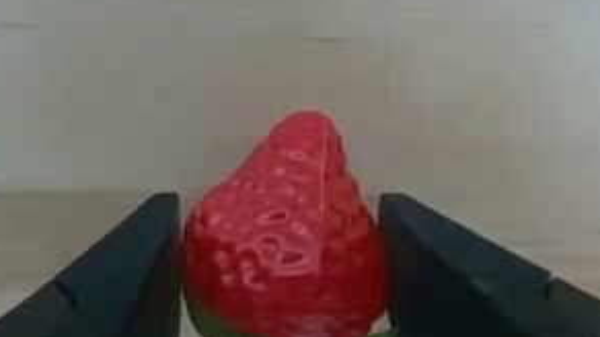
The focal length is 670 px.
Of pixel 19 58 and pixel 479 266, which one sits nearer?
pixel 479 266

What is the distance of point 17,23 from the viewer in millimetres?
110

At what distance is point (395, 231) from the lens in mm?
100

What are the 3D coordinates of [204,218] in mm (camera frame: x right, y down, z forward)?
(-15, 8, 107)

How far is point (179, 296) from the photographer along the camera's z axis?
4.05 inches

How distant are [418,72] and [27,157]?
7.2cm

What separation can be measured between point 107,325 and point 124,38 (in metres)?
0.063

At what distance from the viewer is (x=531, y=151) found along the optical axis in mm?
127

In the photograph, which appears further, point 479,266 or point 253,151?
point 253,151

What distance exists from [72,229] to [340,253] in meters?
0.053

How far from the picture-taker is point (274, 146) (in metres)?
0.110

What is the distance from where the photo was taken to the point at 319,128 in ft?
0.365

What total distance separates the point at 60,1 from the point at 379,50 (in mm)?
56

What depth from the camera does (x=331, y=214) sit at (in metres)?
0.104

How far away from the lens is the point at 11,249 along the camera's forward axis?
0.124 m

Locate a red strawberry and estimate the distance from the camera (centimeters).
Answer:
[286,235], 10.2 centimeters

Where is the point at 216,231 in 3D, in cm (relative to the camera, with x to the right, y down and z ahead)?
(-1.3, 1.0, 10.5)

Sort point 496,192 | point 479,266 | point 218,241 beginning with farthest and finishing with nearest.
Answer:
point 496,192, point 218,241, point 479,266
